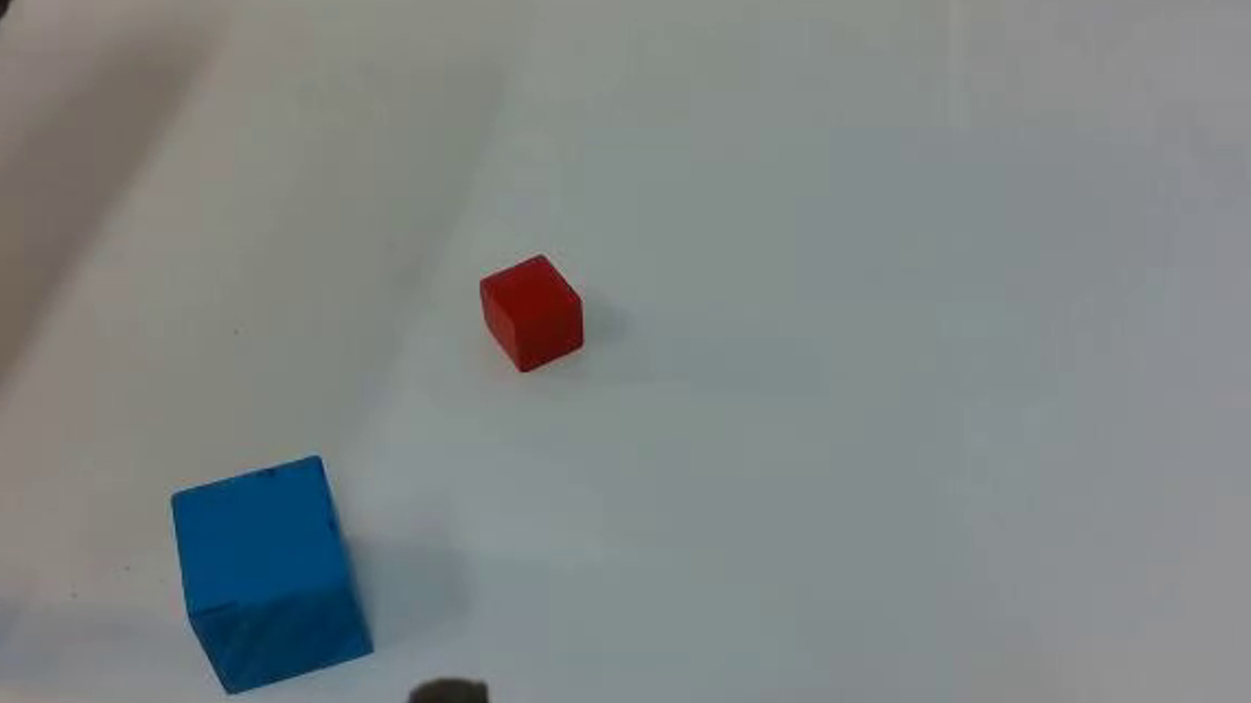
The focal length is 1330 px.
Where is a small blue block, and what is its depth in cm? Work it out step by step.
Pixel: (274, 612)
Endpoints: (238, 475), (292, 676)
Apparent size = sqrt((292 - 238)^2 + (676 - 475)^2) = 208 px
Real size: about 6.7 cm
Distance from the camera = focal length * real size / apparent size = 1330 * 6.7 / 208 = 42.8 cm
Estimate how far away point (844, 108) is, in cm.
61.1
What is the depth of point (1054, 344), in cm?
51.2
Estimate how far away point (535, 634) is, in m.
0.442
